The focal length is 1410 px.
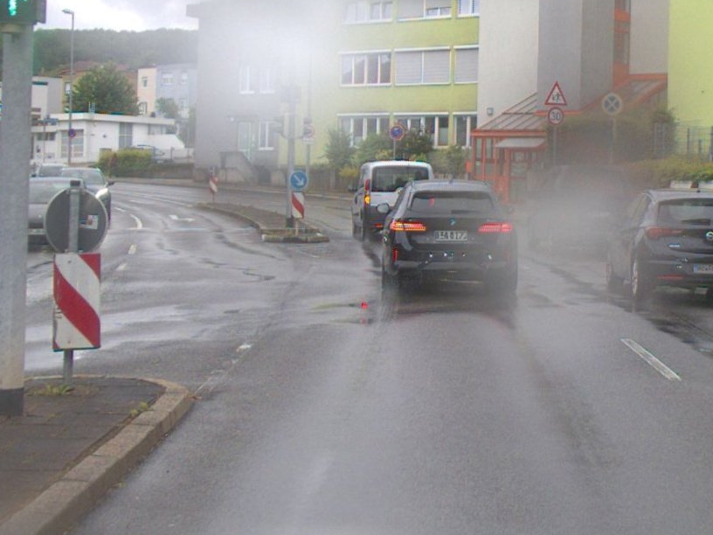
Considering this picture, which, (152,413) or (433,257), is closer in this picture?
(152,413)

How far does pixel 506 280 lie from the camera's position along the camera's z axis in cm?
1869

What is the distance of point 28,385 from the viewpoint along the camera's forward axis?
8636 mm

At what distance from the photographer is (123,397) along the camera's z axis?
9468 mm

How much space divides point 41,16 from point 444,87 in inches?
2541

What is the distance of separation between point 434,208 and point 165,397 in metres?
9.55

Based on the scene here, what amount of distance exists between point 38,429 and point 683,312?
1028cm

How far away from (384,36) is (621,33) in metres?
17.3

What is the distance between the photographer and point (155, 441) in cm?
826

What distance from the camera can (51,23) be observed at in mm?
8598

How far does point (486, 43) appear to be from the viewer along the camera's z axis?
67.0m

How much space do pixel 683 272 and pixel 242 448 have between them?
10.5 metres

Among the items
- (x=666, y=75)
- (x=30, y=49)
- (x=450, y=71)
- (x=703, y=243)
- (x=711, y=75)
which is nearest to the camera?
(x=30, y=49)

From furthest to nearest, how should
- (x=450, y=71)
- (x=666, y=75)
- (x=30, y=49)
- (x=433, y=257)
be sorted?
(x=450, y=71), (x=666, y=75), (x=433, y=257), (x=30, y=49)

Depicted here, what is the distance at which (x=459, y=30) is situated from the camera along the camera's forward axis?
235 feet

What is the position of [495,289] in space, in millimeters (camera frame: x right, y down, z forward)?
(1844, 288, 18698)

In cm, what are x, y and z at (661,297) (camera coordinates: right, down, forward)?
(385, 38, 1765)

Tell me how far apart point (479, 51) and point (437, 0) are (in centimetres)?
642

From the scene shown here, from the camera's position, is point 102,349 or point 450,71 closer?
point 102,349

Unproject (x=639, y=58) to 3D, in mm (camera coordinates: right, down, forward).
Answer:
(12501, -8844, 61406)

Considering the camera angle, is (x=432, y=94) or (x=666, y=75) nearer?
(x=666, y=75)

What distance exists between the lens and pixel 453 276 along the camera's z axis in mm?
18664

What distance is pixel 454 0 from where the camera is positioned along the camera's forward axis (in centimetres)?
7155
